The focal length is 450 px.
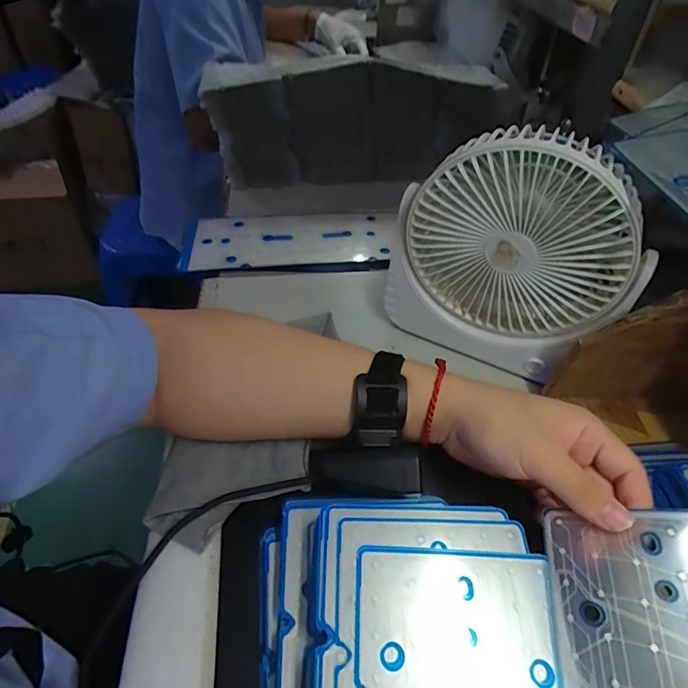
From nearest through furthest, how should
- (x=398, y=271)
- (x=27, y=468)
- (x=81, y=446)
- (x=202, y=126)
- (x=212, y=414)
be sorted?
(x=27, y=468) < (x=81, y=446) < (x=212, y=414) < (x=398, y=271) < (x=202, y=126)

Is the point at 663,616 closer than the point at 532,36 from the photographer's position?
Yes

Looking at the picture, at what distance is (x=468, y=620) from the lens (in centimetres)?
23.3

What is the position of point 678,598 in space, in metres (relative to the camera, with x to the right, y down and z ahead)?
(0.166, 0.126, 0.222)

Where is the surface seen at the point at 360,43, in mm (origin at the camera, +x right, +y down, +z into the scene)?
(40, -729, 1084)

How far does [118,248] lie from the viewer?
111.1cm

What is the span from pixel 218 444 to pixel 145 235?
868 mm

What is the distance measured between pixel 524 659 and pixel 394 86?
25.59 inches

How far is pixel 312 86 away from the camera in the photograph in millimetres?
571

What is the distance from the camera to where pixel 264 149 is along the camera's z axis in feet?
2.055

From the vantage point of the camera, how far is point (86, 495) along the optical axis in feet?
1.928

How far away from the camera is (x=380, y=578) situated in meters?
0.246

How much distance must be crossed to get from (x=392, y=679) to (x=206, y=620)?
127 millimetres

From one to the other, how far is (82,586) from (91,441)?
352 mm

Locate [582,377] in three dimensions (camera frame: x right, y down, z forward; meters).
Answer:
(0.194, 0.027, 0.363)

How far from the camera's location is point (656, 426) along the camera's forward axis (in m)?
0.370

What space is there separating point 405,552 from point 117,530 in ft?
1.689

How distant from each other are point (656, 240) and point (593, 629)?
0.548m

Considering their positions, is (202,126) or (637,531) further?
(202,126)

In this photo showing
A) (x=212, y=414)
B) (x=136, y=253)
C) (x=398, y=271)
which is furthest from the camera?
(x=136, y=253)

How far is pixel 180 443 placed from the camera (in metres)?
0.354

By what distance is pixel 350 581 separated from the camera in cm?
24.5

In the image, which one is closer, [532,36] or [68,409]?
[68,409]
